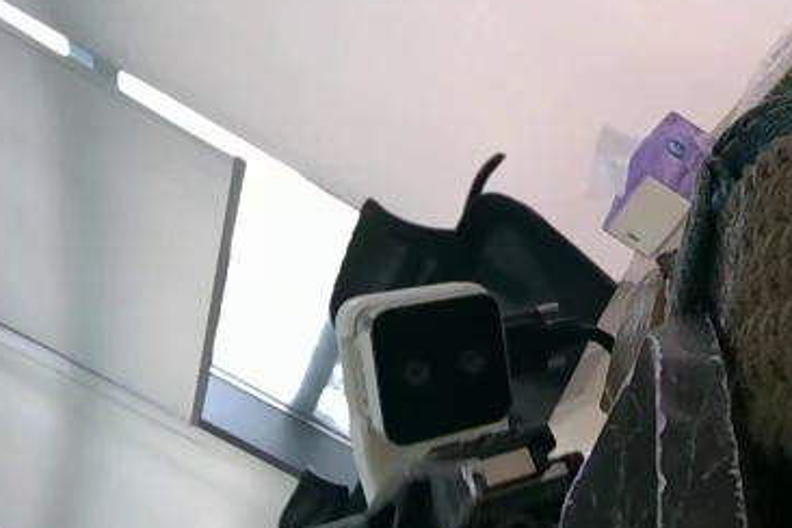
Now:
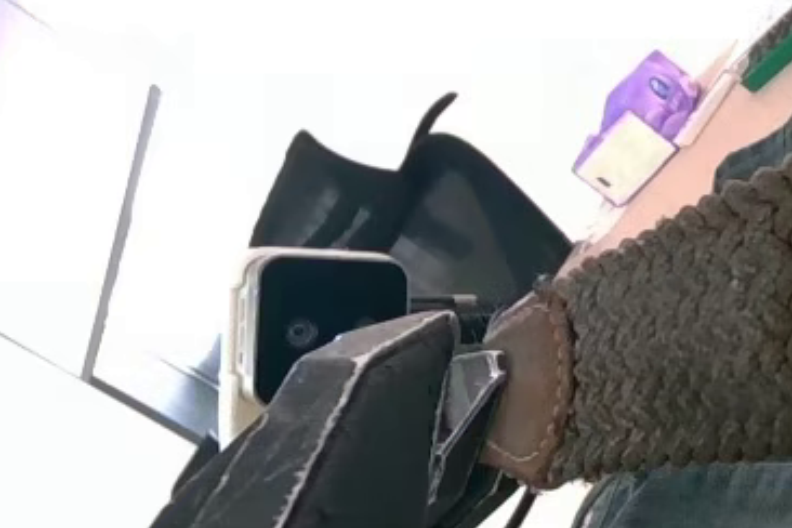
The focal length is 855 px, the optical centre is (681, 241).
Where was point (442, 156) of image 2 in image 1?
[494, 213]
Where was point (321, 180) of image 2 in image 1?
[388, 243]
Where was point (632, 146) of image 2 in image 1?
[654, 204]
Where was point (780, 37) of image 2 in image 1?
[767, 110]
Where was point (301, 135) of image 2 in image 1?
[368, 203]
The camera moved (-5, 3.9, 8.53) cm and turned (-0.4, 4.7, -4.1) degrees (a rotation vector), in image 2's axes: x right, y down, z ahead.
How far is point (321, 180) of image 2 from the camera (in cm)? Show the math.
Match in image 1: (388, 243)
Lens distortion: small
Without the rotation = (388, 243) rotated by (0.4, -4.7, 4.1) degrees = (308, 213)
Disparity in y = 213 - 180 = 33 px
Pixels from centre = 213 - 241 = -28 px
Depth = (focal length * move down - pixels from centre * move ahead) / disparity = (855 * 3.9 - (-28) * 8.53) / 33 = (3334.5 - (-238.84)) / 33 = 3573.34 / 33 = 108.3 cm
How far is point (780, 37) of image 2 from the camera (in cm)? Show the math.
Match in image 1: (767, 110)
Lens distortion: small
Without the rotation = (767, 110) rotated by (0.4, -4.7, 4.1) degrees = (706, 109)
Disparity in x = 706 - 780 = -74 px
Pixels from centre = 706 - 681 = 25 px
Depth = (focal length * move right - pixels from centre * move ahead) / disparity = (855 * (-5) - 25 * 8.53) / (-74) = (-4275 - 213.25) / (-74) = -4488.25 / (-74) = 60.7 cm
